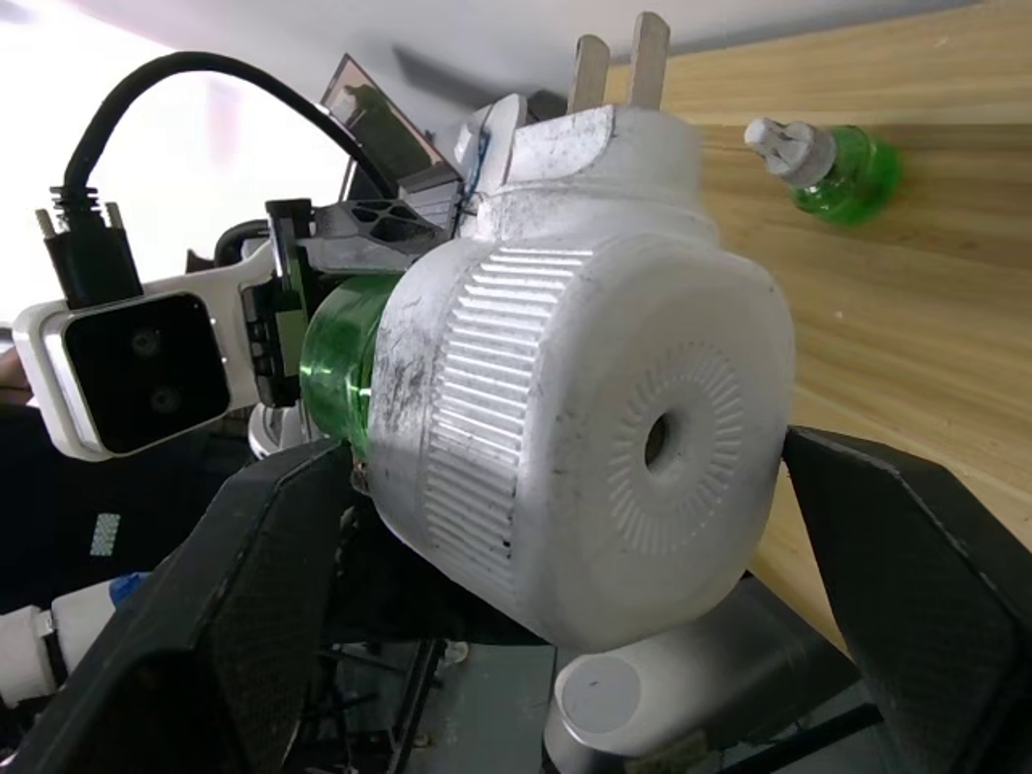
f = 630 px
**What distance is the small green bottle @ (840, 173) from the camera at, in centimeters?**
It's 26.4 centimeters away.

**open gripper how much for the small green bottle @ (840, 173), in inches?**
Something like 1.5 inches.

